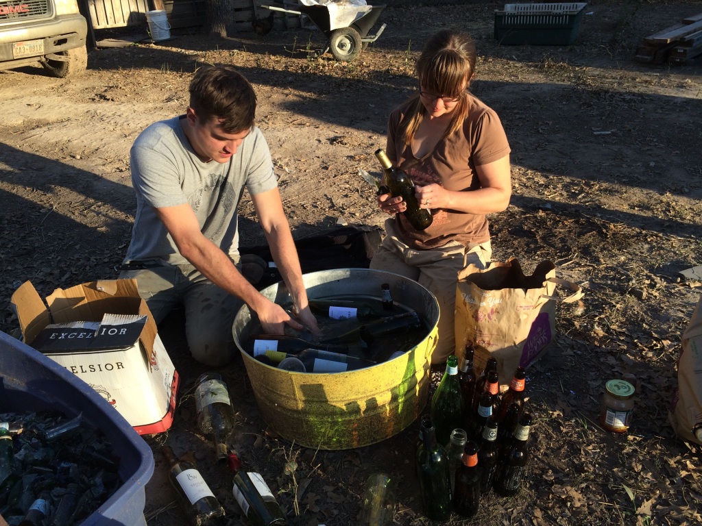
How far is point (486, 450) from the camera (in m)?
2.596
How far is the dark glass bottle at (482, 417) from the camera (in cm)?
275.6
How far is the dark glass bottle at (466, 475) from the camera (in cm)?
253.7
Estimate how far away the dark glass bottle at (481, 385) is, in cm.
290.2
